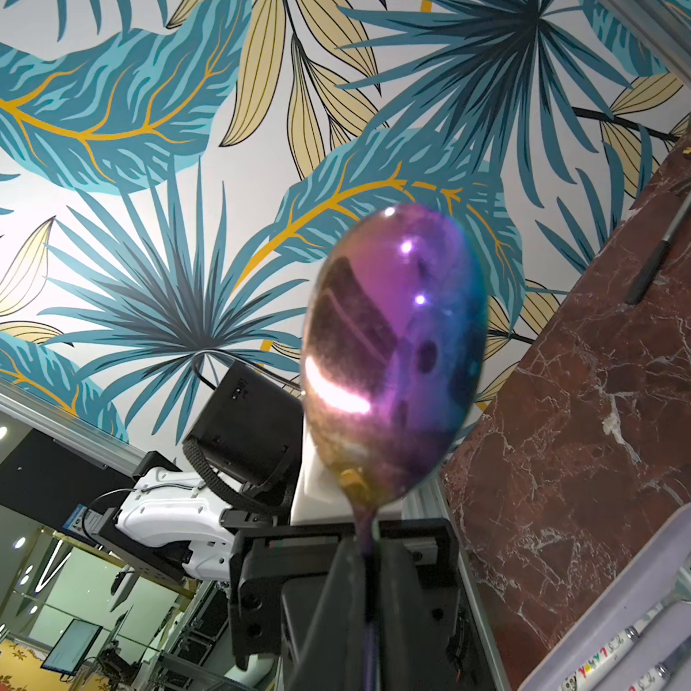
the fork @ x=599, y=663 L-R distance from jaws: 18.0 centimetres right
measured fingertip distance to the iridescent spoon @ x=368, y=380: 4.7 centimetres
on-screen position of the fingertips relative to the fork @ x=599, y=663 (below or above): Above
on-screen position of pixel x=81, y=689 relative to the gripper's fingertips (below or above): Below
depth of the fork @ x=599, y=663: 31.1 centimetres
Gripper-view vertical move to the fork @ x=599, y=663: Down
